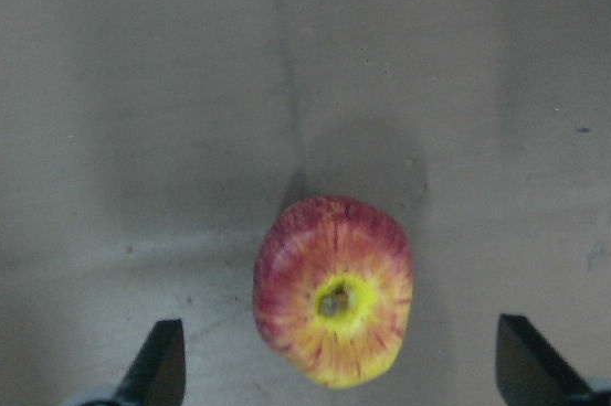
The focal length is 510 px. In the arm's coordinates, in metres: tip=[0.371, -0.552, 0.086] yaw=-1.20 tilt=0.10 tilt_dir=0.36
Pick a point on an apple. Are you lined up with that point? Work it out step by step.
Apple: at (333, 271)
Spot straight below the gripper: (333, 310)
Gap right in the image ≈ 0.000 m
Gap up in the image ≈ 0.014 m
Image right, in the arm's axes = (cos(yaw), sin(yaw)) = (cos(-1.20), sin(-1.20)) = (0.362, -0.932)
Image up, in the arm's axes = (-sin(yaw), cos(yaw)) = (0.932, 0.362)
Move = gap right × image right + gap up × image up = 0.000 × (0.362, -0.932) + 0.014 × (0.932, 0.362) = (0.013, 0.005) m
Target = tip + move = (0.371, -0.552) + (0.013, 0.005) = (0.384, -0.547) m
Length of the move = √(0.013² + 0.005²) = 0.014 m
Lined up (within 0.02 m)? 0.014 < 0.02, so yes
